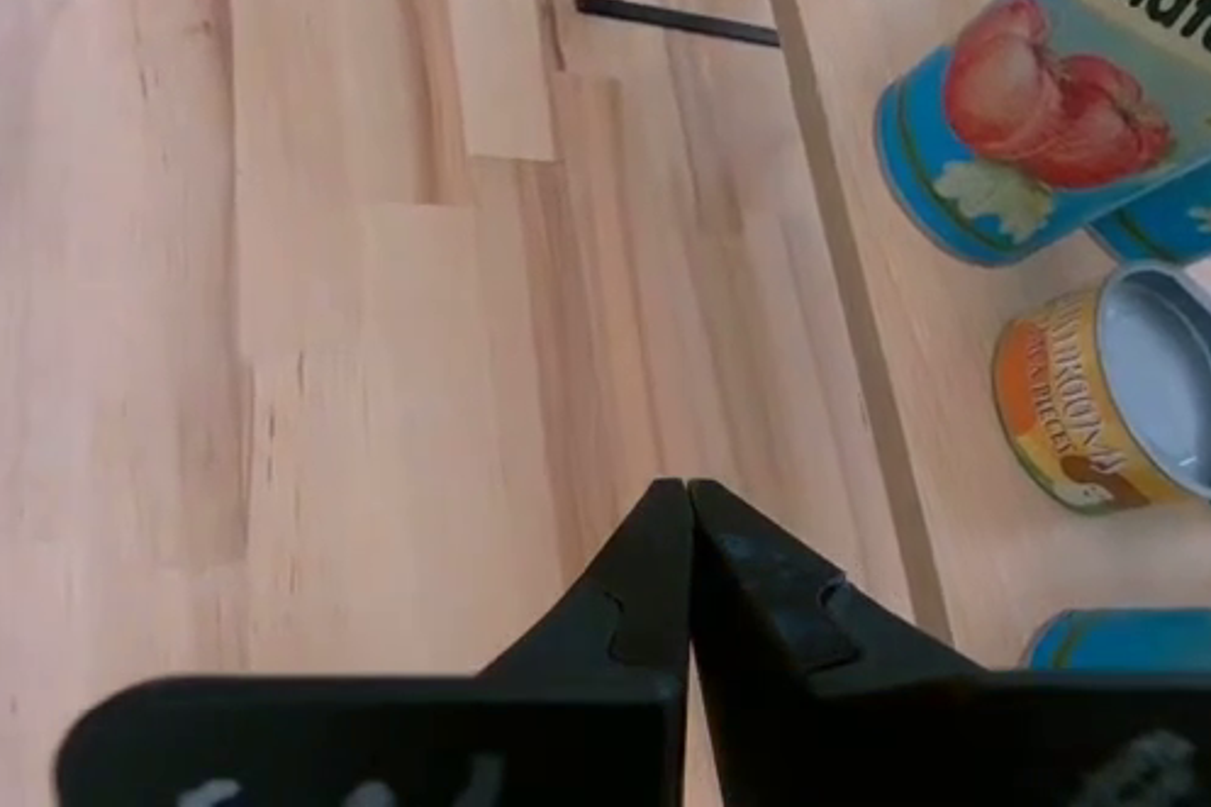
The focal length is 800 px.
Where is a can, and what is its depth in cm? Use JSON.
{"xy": [1129, 393], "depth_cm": 19.6}
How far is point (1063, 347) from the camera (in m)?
0.204
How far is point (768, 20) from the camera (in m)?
0.455
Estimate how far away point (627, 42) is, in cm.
40.6
